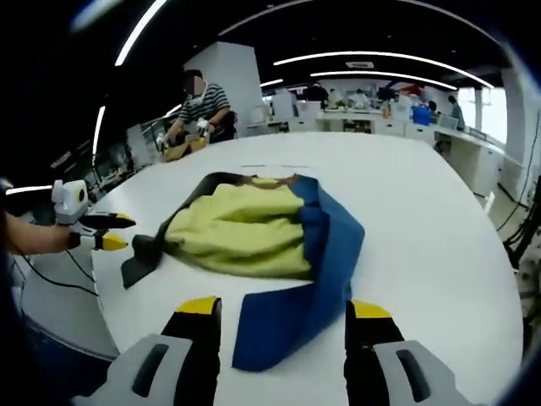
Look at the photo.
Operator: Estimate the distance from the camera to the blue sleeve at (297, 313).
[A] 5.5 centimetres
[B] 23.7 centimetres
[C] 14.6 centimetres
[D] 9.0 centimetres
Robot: C
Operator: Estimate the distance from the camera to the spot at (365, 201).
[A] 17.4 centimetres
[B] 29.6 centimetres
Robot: B
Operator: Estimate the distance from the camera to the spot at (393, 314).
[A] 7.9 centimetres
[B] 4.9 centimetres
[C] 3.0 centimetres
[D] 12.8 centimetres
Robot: D
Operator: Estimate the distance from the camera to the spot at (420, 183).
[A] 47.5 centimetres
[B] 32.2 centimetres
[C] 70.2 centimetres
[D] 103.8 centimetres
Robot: B
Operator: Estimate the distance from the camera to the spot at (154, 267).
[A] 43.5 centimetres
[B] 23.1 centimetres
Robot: B
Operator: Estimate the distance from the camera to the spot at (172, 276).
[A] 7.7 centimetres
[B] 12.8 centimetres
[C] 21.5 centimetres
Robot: C
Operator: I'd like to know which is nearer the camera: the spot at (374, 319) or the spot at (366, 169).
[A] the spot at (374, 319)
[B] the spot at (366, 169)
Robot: A
